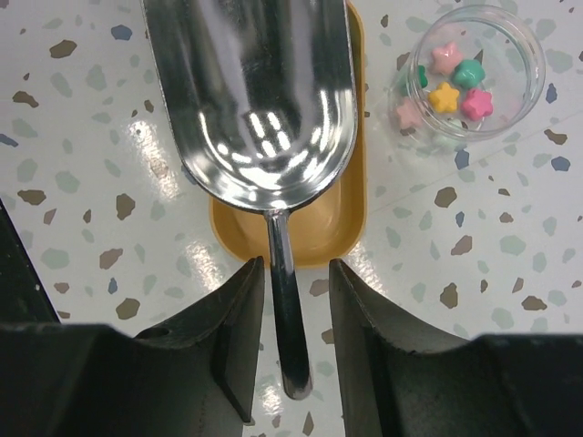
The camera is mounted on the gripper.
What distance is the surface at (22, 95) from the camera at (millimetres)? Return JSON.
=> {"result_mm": 267}
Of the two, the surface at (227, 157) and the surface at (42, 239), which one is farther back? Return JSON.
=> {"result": "surface at (42, 239)"}
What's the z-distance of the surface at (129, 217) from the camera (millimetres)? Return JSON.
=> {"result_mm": 270}
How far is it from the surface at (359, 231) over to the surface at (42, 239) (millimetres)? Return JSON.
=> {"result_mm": 235}
